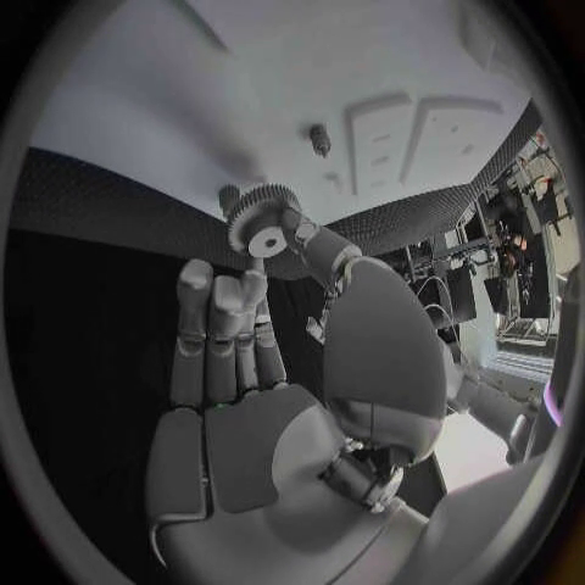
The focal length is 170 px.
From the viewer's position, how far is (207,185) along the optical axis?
0.131 meters

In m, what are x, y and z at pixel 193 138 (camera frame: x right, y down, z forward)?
(-0.065, -0.085, 0.084)

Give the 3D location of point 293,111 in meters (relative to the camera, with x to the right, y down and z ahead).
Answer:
(0.004, -0.098, 0.086)

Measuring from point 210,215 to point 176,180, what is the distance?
66mm

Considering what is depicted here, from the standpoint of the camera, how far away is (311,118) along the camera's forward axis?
3.64 inches

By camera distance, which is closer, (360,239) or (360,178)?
(360,178)

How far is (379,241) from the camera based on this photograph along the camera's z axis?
42.7cm

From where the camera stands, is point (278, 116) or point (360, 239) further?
point (360, 239)

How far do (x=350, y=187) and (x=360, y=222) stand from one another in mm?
124

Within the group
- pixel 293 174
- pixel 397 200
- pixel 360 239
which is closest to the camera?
pixel 293 174

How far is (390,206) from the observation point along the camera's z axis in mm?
238

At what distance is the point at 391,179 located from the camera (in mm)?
160

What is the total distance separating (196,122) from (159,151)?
0.116 ft

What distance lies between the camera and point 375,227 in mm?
317

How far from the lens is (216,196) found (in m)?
0.148

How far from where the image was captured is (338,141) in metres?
0.114

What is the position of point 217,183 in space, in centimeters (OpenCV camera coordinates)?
(-6.5, -8.1, 13.2)

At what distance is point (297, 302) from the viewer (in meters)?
1.480

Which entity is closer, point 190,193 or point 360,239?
point 190,193

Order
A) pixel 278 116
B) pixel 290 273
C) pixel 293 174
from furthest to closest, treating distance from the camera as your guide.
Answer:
pixel 290 273
pixel 293 174
pixel 278 116

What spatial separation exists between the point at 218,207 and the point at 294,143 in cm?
10.1

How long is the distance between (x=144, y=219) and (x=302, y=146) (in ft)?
0.595

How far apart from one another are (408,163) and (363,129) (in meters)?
0.083
